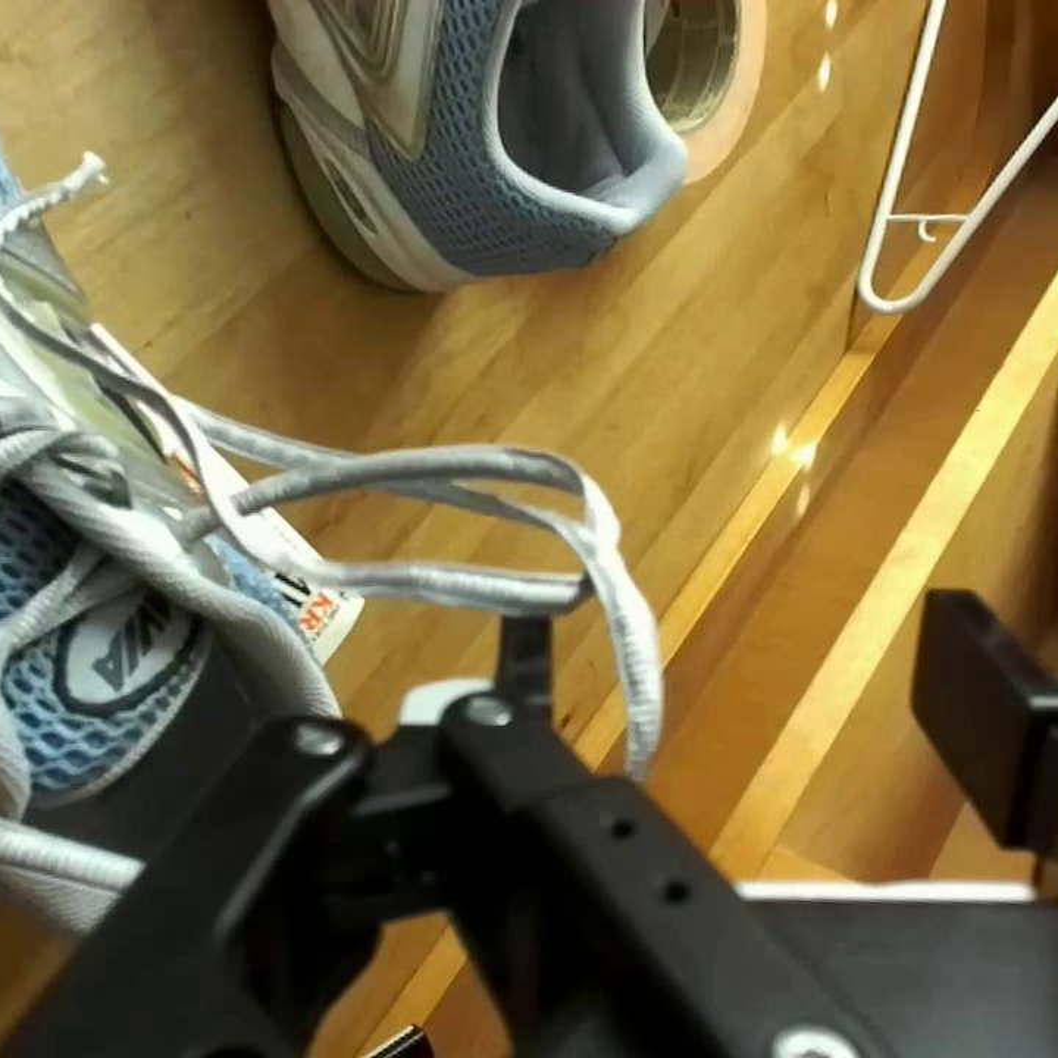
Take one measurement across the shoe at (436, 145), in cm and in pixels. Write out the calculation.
Real size ≈ 12.0 cm
Edge pixels: (287, 145), (682, 145)
Size in the image = 682 - 287 = 395 px
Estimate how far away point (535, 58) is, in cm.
32.9
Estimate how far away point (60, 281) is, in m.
0.202
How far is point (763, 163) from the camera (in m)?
0.539
